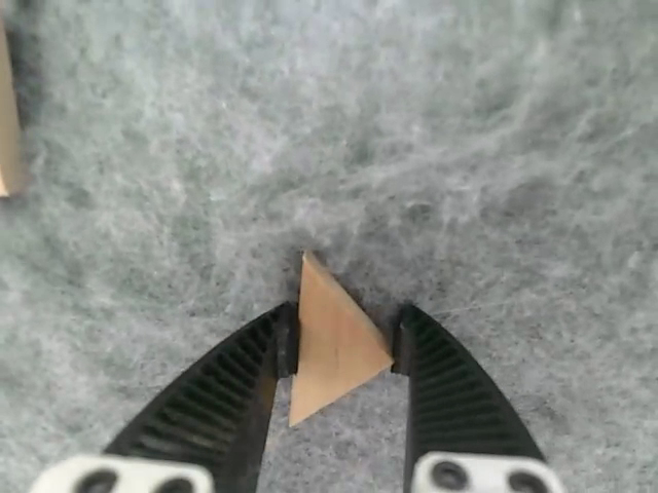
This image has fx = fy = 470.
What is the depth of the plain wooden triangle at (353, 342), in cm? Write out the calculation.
Physical size ≈ 2.2 cm
Edge pixels: (299, 338), (387, 346)
Apparent size = √((387 − 299)² + (346 − 338)²) = 88 px
Distance from the camera = focal length × physical size ÷ apparent size = 470 × 2.2 ÷ 88 = 11.8 cm
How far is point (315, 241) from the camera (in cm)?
11.1
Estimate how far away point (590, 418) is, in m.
0.132
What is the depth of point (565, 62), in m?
0.097
